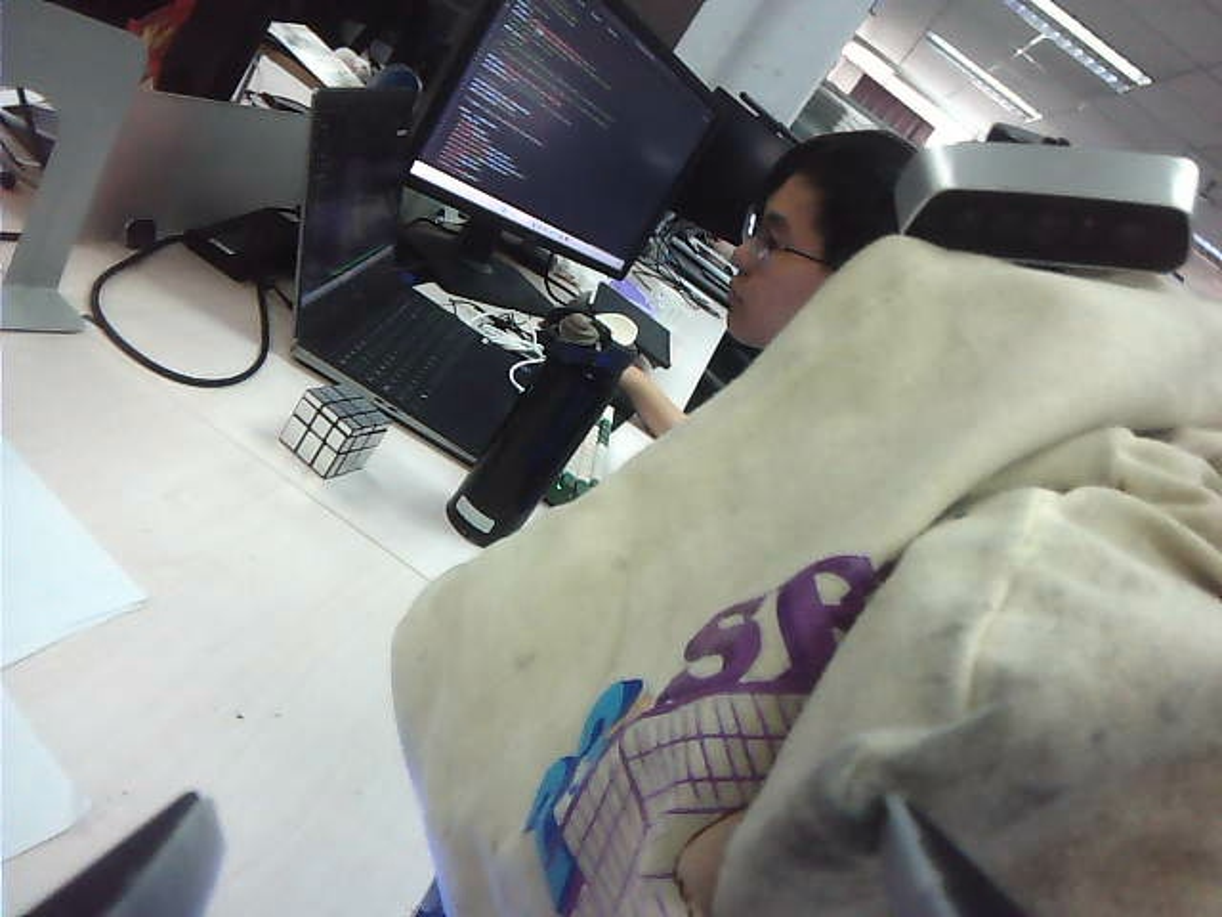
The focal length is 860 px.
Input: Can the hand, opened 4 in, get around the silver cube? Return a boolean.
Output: True
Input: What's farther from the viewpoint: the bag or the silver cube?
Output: The silver cube.
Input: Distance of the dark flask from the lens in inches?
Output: 31.4 in.
